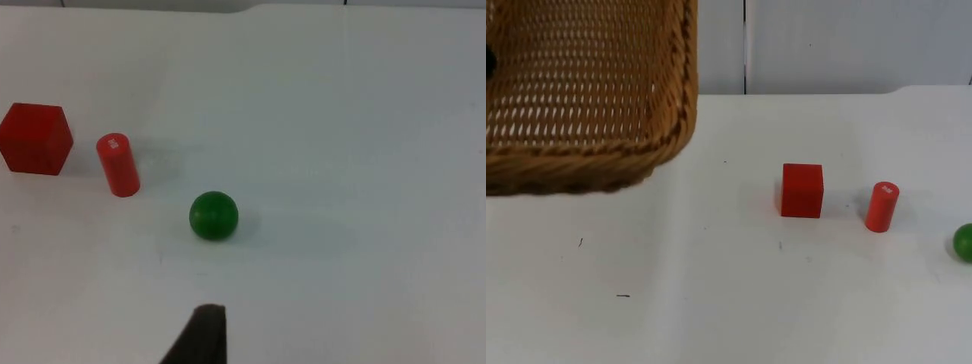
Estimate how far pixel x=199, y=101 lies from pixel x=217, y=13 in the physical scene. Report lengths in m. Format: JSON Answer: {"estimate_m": 0.183}
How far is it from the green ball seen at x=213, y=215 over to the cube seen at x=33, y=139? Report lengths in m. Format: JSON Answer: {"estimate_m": 0.187}
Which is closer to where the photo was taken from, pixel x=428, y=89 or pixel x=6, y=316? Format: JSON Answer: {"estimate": "pixel x=6, y=316"}
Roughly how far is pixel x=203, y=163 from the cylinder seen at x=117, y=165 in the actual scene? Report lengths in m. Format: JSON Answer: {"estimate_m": 0.096}
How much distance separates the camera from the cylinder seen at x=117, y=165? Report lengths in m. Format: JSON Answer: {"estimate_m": 0.473}
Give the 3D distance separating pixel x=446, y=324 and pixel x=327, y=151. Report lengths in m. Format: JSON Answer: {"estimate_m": 0.209}
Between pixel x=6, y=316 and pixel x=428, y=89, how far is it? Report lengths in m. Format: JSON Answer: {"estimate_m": 0.495}
